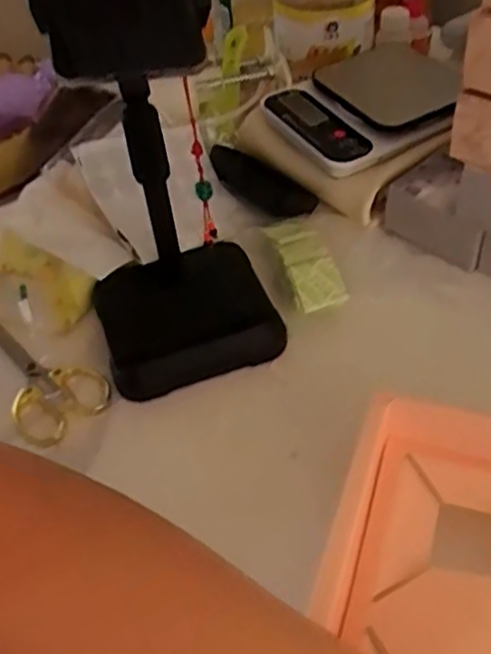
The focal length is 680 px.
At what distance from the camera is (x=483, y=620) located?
0.312 meters

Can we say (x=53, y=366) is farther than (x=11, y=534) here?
Yes

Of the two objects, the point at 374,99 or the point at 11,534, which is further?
the point at 374,99

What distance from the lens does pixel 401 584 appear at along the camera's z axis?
33.5 cm

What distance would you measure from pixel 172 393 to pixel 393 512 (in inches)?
7.08

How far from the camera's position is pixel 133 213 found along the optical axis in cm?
52.4

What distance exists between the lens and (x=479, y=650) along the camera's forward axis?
30.5 cm

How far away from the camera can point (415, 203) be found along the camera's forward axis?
20.67 inches

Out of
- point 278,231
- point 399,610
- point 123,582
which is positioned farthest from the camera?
point 278,231

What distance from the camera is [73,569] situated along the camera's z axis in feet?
0.876

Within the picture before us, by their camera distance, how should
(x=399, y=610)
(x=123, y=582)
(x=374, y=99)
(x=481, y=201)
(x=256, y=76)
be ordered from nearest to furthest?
(x=123, y=582)
(x=399, y=610)
(x=481, y=201)
(x=256, y=76)
(x=374, y=99)

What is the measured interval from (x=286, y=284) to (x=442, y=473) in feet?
0.604

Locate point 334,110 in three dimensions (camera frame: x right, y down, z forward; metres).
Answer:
(0.079, -0.191, 0.586)

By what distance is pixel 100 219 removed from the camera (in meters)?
0.537

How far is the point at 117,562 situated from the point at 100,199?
32.4cm

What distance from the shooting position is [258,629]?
10.09 inches

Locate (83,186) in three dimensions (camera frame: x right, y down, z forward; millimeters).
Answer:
(-124, -109, 526)

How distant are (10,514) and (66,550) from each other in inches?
1.00

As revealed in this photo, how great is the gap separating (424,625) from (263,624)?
10.2cm

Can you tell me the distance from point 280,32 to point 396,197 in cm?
25.3

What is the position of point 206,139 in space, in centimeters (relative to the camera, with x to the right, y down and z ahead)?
(-3.5, -17.0, 60.7)

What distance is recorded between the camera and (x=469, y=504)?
363 millimetres

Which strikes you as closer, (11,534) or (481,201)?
(11,534)
